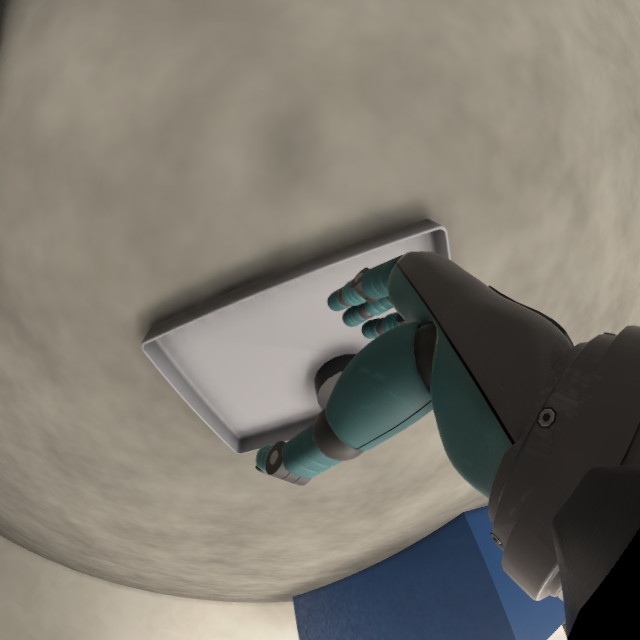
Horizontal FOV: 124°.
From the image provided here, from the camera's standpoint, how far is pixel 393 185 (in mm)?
279

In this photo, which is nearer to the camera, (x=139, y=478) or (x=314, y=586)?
(x=139, y=478)

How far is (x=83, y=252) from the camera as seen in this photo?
25.5 cm

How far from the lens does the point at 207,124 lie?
21.9cm

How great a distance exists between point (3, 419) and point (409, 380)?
82.1 centimetres

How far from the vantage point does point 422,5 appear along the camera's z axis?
0.547ft

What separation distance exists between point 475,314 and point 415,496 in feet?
2.856

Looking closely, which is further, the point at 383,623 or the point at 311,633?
the point at 311,633

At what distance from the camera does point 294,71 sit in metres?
0.204

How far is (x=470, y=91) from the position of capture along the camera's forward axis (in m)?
0.225

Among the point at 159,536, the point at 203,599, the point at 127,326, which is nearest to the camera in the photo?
the point at 127,326

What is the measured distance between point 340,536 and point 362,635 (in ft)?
4.276

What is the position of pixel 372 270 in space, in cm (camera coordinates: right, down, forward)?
(2.8, -2.6, 15.4)

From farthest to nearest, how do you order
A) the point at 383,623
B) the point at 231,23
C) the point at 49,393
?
the point at 383,623 → the point at 49,393 → the point at 231,23

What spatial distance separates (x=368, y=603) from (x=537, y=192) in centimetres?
213.3

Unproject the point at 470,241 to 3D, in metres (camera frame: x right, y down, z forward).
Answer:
(0.186, -0.097, 0.325)

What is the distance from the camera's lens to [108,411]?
38.3 cm

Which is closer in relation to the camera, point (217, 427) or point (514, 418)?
point (514, 418)

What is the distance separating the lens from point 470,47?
19.5 centimetres

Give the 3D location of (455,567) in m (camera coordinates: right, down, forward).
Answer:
(0.592, 1.081, 0.874)

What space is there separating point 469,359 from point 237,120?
27.5cm

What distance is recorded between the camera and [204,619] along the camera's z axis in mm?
1929

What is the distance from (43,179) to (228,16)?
0.258 metres
